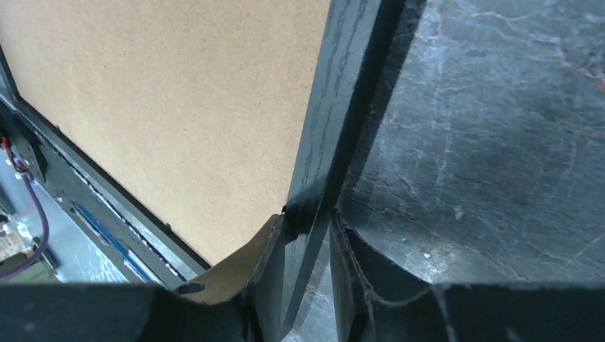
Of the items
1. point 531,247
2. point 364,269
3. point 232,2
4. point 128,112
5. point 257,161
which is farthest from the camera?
point 128,112

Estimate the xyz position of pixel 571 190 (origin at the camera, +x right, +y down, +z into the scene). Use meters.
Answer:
(0.072, 0.005, 0.092)

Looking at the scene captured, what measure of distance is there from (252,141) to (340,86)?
0.188ft

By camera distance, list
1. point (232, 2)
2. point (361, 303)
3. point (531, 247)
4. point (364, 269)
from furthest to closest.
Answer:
point (232, 2) > point (531, 247) > point (364, 269) > point (361, 303)

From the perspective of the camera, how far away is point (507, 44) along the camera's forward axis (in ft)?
0.287

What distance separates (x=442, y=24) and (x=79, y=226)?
1.569ft

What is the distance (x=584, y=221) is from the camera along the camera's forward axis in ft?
0.305

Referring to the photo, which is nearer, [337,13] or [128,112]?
[337,13]

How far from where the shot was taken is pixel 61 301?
0.033 meters

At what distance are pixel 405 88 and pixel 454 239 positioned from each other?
0.179 feet

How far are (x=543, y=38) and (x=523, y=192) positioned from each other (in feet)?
0.137

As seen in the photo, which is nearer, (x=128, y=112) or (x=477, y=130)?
(x=477, y=130)

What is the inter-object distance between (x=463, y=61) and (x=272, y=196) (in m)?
0.099

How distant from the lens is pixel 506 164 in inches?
3.92

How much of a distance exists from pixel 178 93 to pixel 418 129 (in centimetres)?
11.7

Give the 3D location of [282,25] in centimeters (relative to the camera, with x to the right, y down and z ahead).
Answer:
(-0.7, -4.9, 12.1)

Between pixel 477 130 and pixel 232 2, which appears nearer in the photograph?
pixel 477 130

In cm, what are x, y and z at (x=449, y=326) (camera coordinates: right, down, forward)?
(1.4, 1.4, 3.2)

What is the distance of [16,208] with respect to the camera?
28.80 inches

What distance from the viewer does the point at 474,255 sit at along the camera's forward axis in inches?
4.66

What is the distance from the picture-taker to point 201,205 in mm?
209

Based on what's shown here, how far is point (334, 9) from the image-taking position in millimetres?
103

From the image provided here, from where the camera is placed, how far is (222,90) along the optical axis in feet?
0.501
